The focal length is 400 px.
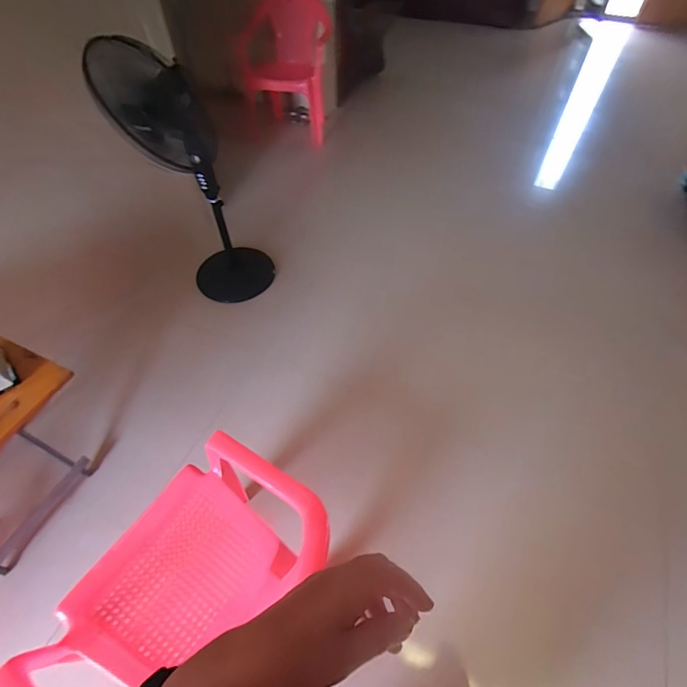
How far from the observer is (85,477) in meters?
1.447

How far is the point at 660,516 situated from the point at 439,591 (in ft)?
3.529

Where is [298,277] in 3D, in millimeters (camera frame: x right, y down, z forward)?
(-237, -344, 2098)

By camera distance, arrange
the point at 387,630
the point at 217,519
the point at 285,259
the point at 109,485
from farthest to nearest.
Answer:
the point at 285,259, the point at 109,485, the point at 217,519, the point at 387,630

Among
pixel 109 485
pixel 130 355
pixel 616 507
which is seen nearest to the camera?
pixel 109 485

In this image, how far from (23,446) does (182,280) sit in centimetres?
97.5

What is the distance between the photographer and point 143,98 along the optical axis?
132.7cm

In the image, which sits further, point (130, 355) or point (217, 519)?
point (130, 355)

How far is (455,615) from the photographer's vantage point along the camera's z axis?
3.985 feet

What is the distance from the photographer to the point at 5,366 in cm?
108.8

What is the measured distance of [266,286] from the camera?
210.2 centimetres

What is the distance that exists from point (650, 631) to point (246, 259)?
2083 mm

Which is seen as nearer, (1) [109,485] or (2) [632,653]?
(2) [632,653]

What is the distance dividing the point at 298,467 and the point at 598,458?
1.293 meters

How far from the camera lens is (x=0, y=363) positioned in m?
1.080

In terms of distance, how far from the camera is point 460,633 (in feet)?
3.894

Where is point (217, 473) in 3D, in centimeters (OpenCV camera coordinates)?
(-32.5, 33.7, 103.8)

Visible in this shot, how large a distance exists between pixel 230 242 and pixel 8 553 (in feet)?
4.815

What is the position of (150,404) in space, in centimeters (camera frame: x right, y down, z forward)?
(-78.7, 24.8, 163.9)

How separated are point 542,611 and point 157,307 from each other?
2.042 m

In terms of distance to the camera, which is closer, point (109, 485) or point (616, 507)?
point (109, 485)

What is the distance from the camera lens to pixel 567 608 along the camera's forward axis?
51.61 inches

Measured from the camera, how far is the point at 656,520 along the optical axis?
1643 millimetres
